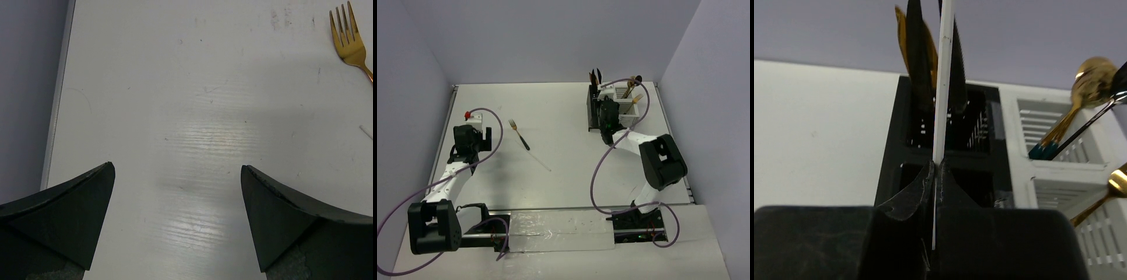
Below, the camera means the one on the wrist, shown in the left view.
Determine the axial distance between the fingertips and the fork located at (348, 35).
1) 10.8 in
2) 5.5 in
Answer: 2)
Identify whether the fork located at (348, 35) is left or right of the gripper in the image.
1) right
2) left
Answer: 1)
